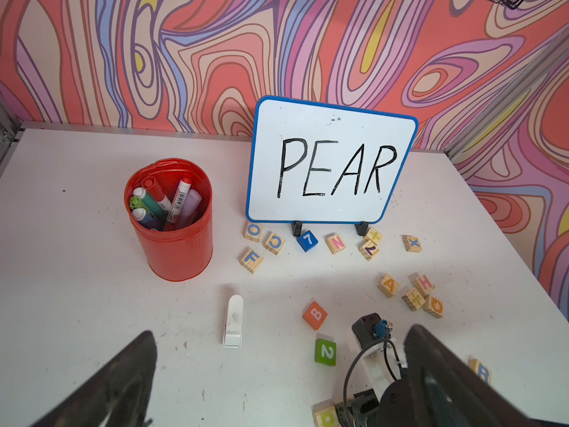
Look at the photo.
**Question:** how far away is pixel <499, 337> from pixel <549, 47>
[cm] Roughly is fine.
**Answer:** 67 cm.

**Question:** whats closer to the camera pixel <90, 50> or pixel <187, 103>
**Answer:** Pixel <90, 50>.

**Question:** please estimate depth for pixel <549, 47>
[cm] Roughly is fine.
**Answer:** 62 cm.

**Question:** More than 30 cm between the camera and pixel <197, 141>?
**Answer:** Yes.

